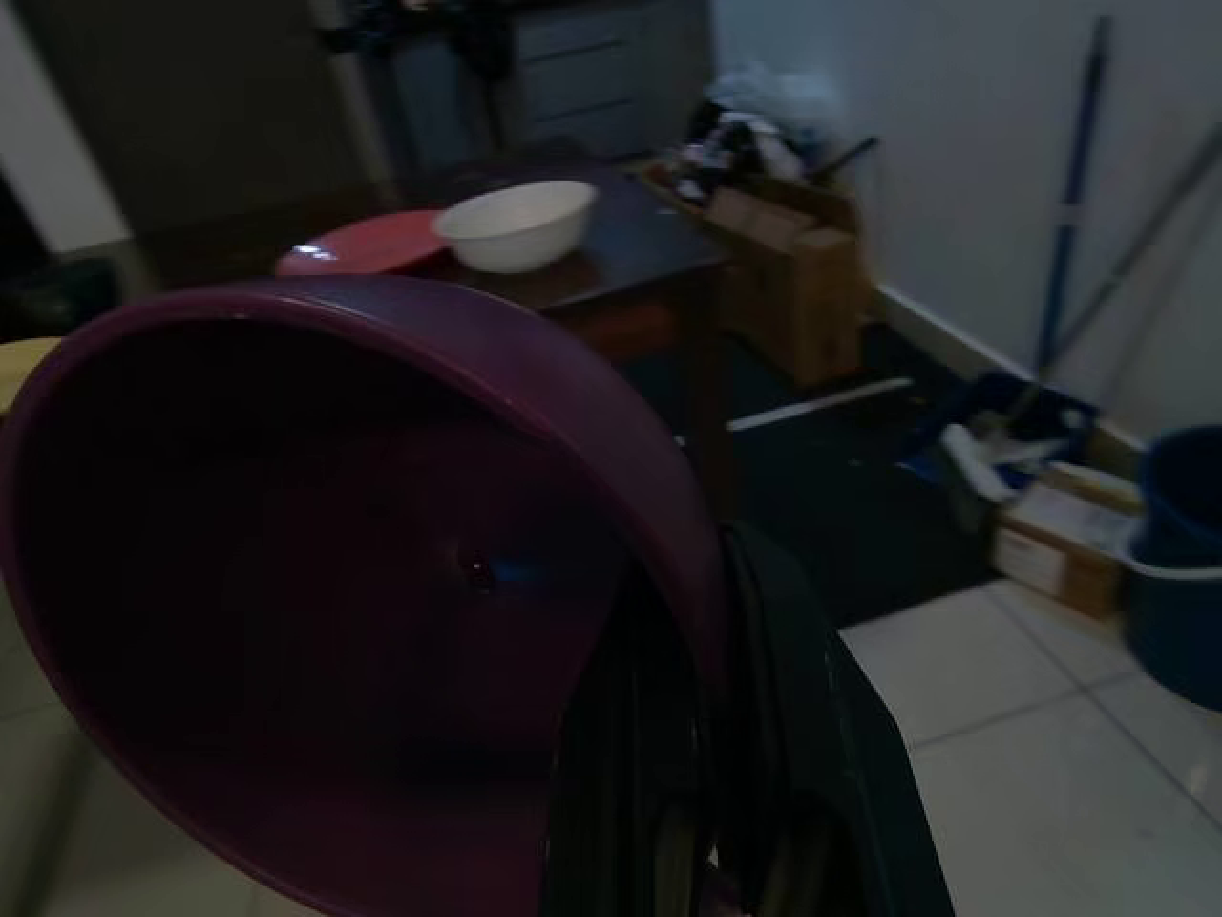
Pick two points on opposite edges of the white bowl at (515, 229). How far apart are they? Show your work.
Actual span ~ 13.9 cm
Endpoints: (451, 246), (590, 211)
Span in the image = sqrt((590 - 451)**2 + (246 - 211)**2) = 143 px
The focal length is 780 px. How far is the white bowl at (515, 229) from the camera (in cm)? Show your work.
Depth = focal length * actual span / span in the image = 780 * 13.9 / 143 = 75.8 cm
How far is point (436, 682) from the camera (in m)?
0.13
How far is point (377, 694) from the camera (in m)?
0.13
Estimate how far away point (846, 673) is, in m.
0.07
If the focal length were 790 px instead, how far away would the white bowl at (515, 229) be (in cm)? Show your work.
Depth = focal length * actual span / span in the image = 790 * 13.9 / 143 = 76.8 cm
